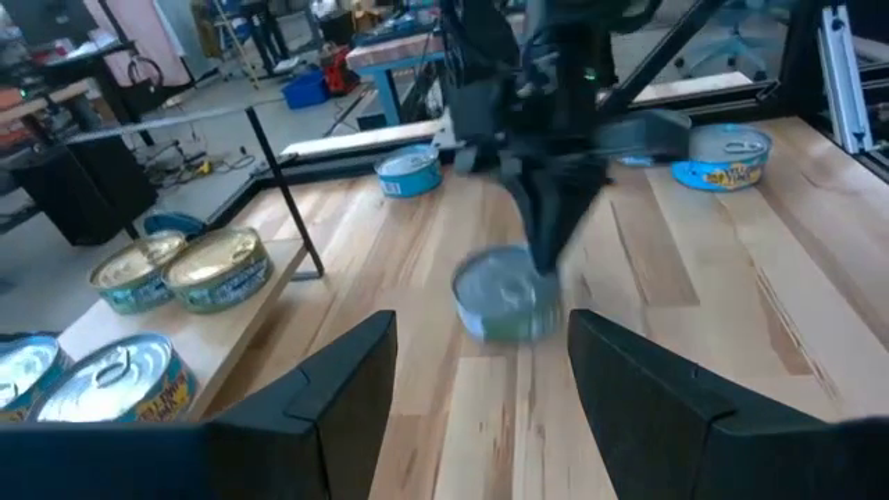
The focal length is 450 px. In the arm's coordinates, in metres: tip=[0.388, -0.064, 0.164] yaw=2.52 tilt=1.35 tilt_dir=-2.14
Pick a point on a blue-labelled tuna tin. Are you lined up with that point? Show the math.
Blue-labelled tuna tin: pixel (35, 361)
Spot straight below the gripper: below the image
Gap right in the image ≈ -0.326 m
Gap up in the image ≈ 0.138 m
Image right, in the arm's axes = (cos(yaw), sin(yaw)) = (cos(2.52), sin(2.52)) = (-0.813, 0.582)
Image up, in the arm's axes = (-sin(yaw), cos(yaw)) = (-0.582, -0.813)
Move = gap right × image right + gap up × image up = -0.326 × (-0.813, 0.582) + 0.138 × (-0.582, -0.813) = (0.185, -0.302) m
Target = tip + move = (0.388, -0.064) + (0.185, -0.302) = (0.573, -0.366) m
Length of the move = √(0.185² + (-0.302)²) = 0.354 m
Lined up (within 0.02 m)? 0.354 ≥ 0.02, so no
